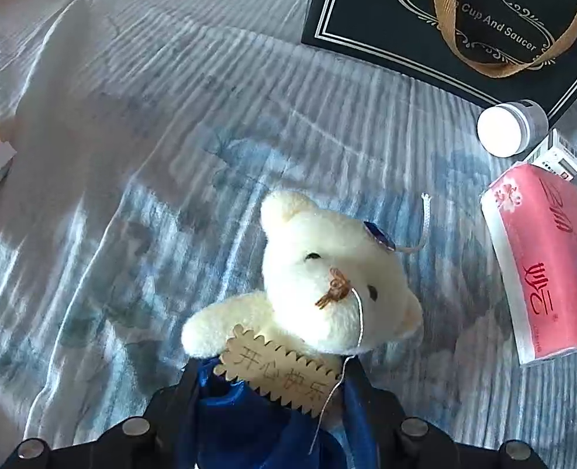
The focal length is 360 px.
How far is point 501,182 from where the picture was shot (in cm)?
19.0

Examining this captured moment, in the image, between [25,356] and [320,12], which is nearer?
[25,356]

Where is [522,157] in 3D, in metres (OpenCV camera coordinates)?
(0.191, -0.066, 0.245)

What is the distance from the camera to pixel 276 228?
0.117 meters

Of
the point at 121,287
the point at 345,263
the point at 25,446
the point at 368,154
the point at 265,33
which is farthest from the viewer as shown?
the point at 265,33

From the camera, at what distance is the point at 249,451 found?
85 millimetres

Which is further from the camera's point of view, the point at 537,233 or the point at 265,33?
the point at 265,33

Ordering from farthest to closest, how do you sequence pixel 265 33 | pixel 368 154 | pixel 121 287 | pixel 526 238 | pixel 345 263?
pixel 265 33
pixel 368 154
pixel 526 238
pixel 121 287
pixel 345 263

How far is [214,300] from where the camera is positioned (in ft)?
0.487

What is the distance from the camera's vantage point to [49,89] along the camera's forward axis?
18.6 centimetres

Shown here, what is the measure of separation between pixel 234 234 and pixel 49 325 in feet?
0.308

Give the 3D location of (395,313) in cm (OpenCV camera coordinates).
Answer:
(3.2, 2.3, 10.2)

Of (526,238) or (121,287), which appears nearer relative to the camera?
(121,287)

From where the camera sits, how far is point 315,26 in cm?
23.8

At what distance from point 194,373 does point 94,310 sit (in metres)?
0.070

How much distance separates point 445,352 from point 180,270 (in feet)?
0.439

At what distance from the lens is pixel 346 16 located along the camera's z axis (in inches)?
8.92

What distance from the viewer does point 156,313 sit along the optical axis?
0.140 meters

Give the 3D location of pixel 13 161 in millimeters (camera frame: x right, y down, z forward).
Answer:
(-153, -45, 156)

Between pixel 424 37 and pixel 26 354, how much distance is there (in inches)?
12.44

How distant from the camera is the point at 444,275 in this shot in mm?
182

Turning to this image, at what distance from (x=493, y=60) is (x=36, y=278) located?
0.338 meters

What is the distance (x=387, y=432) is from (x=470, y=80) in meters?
0.287
